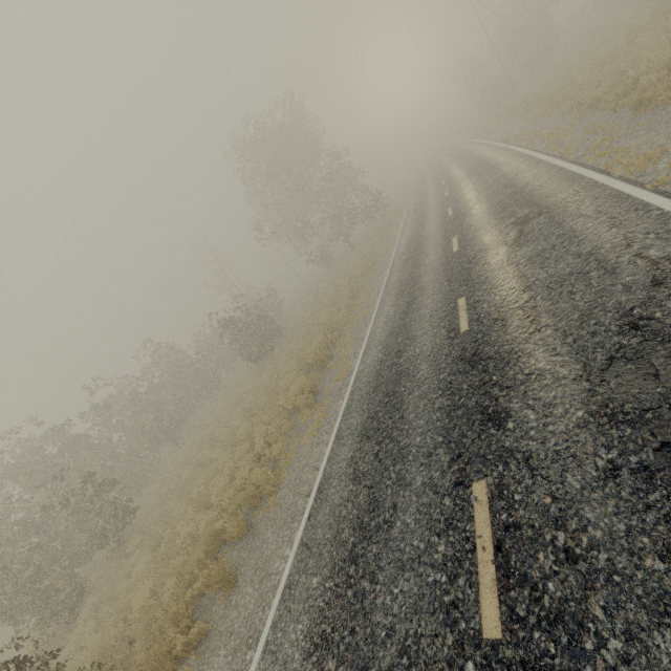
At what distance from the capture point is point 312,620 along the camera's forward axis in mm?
4398

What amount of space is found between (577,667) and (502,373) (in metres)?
3.37

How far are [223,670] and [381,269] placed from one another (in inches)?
654

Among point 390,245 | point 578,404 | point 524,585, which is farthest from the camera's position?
point 390,245

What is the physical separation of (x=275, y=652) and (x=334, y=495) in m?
2.23

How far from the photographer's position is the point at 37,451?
16812mm

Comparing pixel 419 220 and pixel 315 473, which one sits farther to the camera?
pixel 419 220

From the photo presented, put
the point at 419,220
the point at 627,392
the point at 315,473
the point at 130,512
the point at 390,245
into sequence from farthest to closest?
the point at 390,245 > the point at 419,220 > the point at 130,512 > the point at 315,473 > the point at 627,392

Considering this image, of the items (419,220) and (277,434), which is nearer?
(277,434)

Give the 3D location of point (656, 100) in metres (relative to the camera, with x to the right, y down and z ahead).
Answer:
(8.37, -6.13, 8.73)

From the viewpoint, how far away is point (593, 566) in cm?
272

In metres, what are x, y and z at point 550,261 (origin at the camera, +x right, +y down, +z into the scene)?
(4.17, -1.43, 6.50)

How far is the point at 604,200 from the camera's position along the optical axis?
22.5 ft

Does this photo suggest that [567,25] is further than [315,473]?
Yes

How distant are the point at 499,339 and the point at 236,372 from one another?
27.0m

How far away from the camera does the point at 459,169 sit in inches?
896

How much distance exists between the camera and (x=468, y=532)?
369 cm

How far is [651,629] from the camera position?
2273mm

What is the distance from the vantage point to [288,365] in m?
16.3

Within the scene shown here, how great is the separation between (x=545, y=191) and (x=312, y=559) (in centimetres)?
1058

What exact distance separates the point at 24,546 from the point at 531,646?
15761 mm

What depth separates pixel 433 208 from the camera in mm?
19250

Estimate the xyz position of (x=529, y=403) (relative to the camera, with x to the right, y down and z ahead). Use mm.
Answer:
(2529, 879, 4363)
